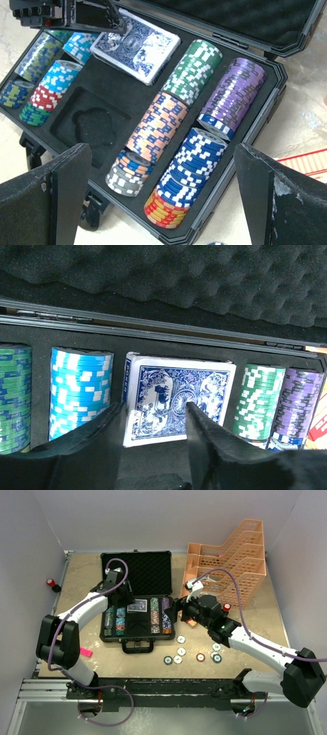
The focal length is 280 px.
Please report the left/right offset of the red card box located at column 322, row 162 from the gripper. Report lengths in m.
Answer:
0.153 m right
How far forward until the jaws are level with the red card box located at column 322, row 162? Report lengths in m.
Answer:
0.056 m
